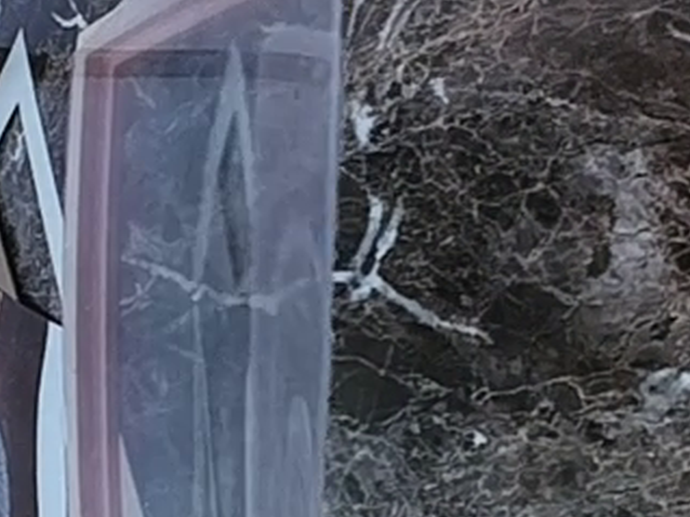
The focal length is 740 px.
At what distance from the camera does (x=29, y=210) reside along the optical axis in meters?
0.440

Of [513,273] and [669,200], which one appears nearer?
[669,200]

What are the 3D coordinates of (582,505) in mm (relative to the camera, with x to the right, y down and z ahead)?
(58, 58, 165)

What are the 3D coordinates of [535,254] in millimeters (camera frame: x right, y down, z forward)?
(47, -1, 179)

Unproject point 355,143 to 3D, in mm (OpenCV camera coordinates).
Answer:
(3, -35, 227)

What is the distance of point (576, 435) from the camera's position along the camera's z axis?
0.168 metres

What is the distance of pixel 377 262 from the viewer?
0.218m

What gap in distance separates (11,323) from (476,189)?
36.4 cm

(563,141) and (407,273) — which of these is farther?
(407,273)

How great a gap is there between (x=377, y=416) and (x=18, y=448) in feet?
1.074

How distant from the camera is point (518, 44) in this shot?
18.4 centimetres

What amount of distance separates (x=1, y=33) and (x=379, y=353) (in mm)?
450

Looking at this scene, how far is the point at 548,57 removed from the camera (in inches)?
6.97

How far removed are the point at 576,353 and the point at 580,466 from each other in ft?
0.089

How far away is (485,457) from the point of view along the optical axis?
0.187 meters

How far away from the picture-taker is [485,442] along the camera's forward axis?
0.187 m

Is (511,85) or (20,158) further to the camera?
(20,158)

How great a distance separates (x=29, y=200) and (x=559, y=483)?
1.248 feet

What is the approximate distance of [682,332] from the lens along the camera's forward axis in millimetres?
150

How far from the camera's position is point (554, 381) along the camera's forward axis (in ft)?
0.568

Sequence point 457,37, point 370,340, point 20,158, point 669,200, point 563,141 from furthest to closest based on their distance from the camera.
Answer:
point 20,158
point 370,340
point 457,37
point 563,141
point 669,200

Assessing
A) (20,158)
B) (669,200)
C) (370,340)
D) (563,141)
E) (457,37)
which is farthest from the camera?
(20,158)

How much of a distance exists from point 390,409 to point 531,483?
0.166 ft
